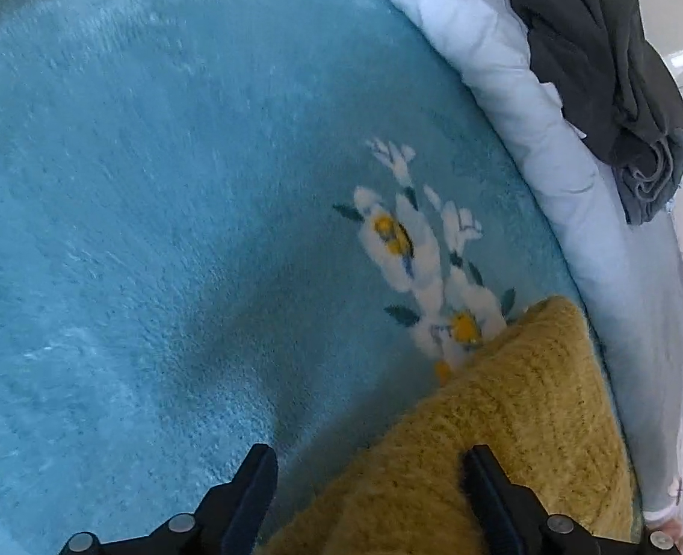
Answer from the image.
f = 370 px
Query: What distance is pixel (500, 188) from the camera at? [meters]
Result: 0.248 meters
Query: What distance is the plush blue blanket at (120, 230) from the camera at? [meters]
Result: 0.115 meters
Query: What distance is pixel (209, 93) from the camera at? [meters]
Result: 0.146 meters
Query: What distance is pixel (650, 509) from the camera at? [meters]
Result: 0.283 meters
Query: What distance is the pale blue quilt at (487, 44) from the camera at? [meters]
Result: 0.219 meters
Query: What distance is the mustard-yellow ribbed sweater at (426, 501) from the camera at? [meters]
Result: 0.088 meters
